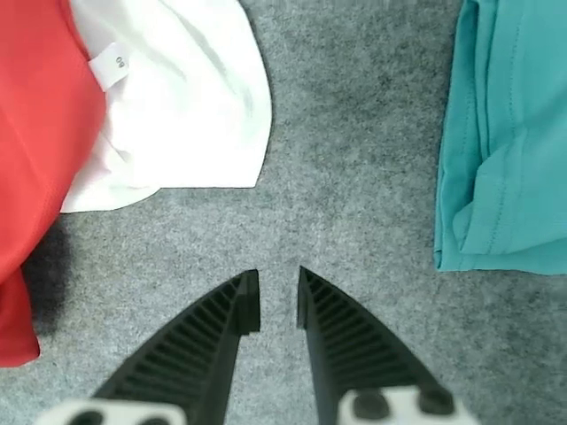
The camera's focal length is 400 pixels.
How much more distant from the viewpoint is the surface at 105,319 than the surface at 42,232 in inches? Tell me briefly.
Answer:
Estimated 2.3 in.
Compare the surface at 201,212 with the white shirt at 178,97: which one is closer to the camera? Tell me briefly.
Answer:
It's the white shirt at 178,97.
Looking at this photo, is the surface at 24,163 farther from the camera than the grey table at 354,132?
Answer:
Nope.
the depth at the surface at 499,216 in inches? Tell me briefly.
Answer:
Somewhere near 7.3 in.
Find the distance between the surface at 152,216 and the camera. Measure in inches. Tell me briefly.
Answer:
Somewhere near 8.7 in.
